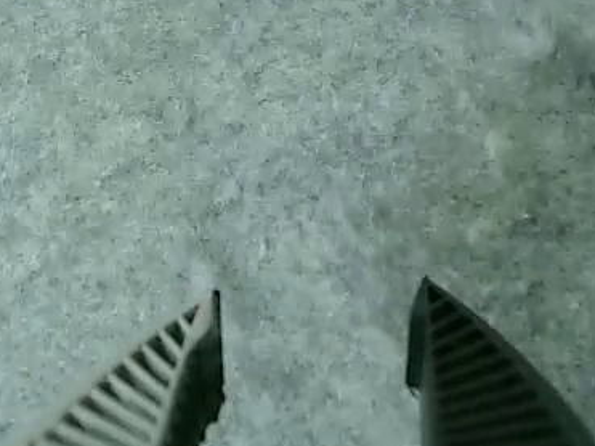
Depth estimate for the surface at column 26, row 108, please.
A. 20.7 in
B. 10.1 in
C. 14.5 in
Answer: B. 10.1 in
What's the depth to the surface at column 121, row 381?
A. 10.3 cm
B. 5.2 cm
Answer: A. 10.3 cm
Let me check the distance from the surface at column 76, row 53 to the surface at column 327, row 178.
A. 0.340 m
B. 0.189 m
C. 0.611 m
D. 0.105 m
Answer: D. 0.105 m
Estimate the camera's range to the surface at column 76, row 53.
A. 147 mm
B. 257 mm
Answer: B. 257 mm
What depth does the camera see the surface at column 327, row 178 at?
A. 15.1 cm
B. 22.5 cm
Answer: B. 22.5 cm
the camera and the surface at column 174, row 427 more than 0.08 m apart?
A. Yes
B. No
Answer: A. Yes
